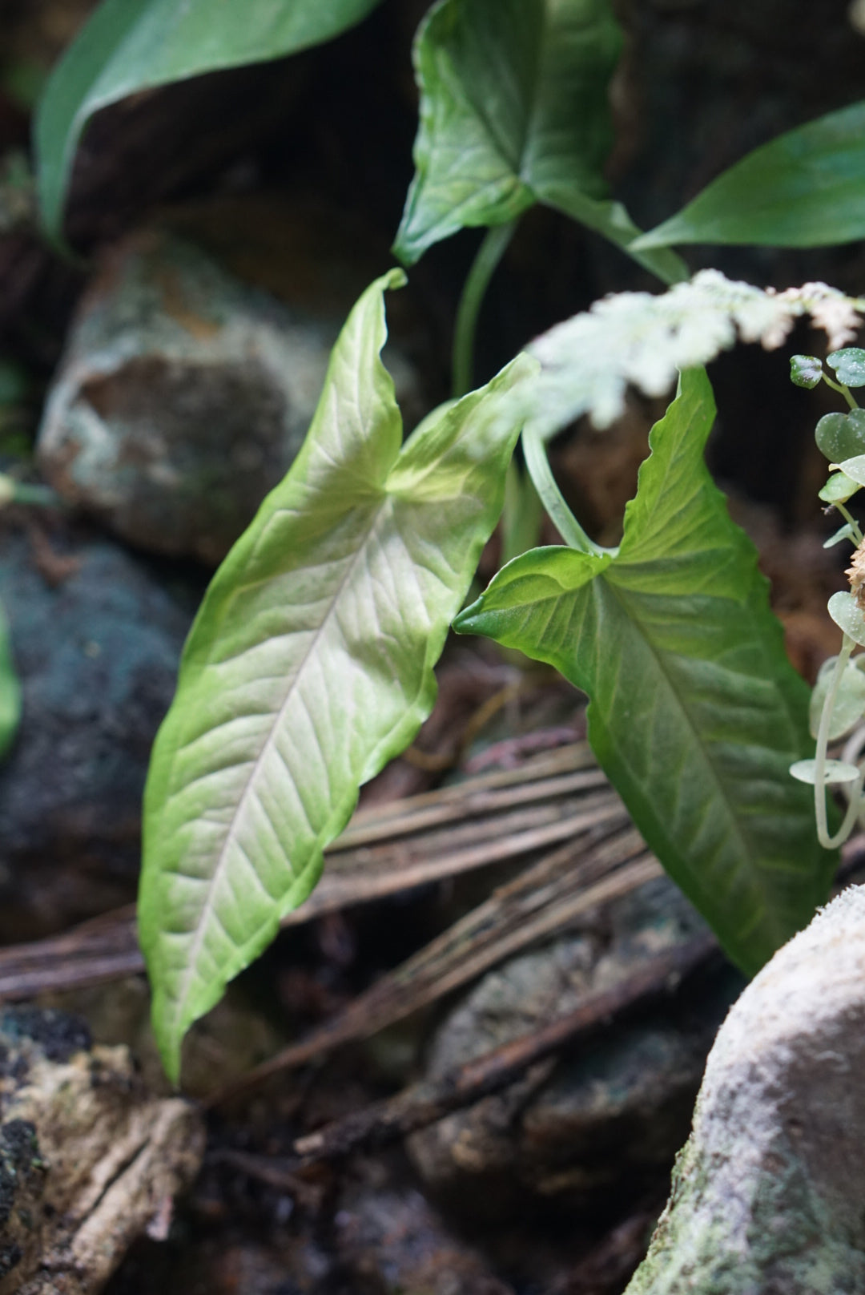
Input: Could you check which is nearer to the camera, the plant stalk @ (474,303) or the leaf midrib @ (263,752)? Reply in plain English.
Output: It looks like the leaf midrib is nearer.
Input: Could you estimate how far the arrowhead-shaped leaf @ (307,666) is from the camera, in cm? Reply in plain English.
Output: Its depth is about 18.1cm.
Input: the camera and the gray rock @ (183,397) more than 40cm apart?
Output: Nope
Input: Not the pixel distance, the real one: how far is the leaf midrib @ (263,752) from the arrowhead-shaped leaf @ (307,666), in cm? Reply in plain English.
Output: roughly 1.4cm
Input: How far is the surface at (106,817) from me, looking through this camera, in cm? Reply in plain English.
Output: Around 25.2cm.
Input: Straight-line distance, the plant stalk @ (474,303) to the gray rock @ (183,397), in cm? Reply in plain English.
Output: Looks like 6.9cm.
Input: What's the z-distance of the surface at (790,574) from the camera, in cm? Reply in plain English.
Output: I'd say 25.5cm.
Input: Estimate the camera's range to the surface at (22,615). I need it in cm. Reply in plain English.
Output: It's 26.9cm away.
